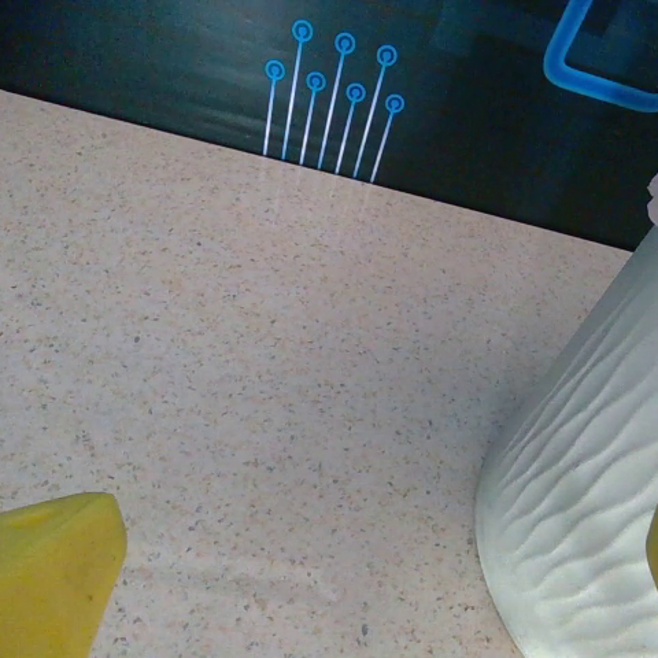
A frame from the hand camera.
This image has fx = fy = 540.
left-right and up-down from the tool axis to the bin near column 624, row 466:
right by 9.3 centimetres and down by 6.9 centimetres
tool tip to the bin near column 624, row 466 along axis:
9.4 centimetres
